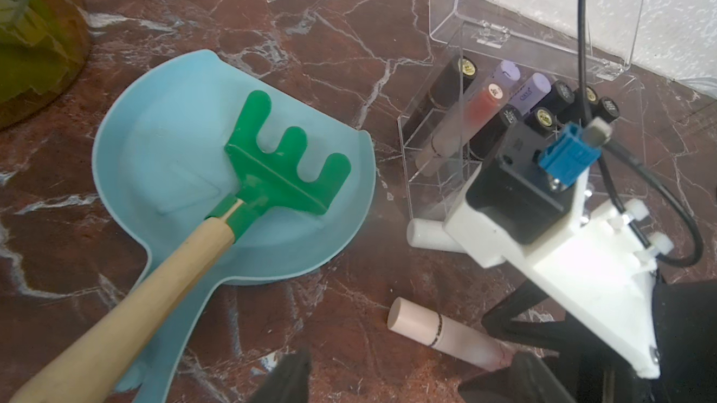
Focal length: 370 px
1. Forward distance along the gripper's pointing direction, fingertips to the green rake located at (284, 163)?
13.5 cm
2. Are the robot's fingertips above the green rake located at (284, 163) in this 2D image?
no
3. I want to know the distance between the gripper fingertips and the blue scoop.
20.2 cm
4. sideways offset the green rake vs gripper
left: 7.4 cm
